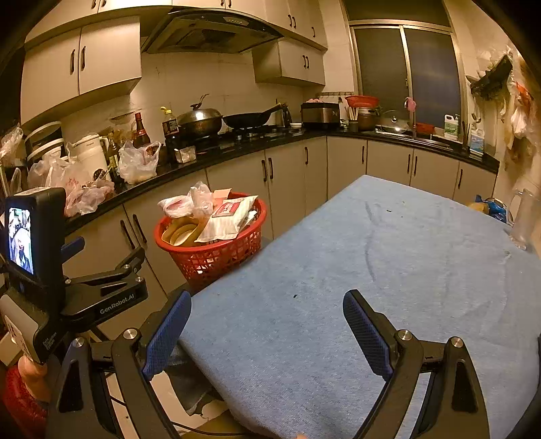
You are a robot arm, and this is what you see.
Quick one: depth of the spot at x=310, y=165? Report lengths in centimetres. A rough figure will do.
149 cm

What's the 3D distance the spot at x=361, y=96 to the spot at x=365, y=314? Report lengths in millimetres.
1994 mm

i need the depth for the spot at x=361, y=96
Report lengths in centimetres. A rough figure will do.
141 cm

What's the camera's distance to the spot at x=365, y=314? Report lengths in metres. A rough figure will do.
0.08 m

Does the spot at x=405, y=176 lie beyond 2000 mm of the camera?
No

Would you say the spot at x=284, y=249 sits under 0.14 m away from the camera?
No

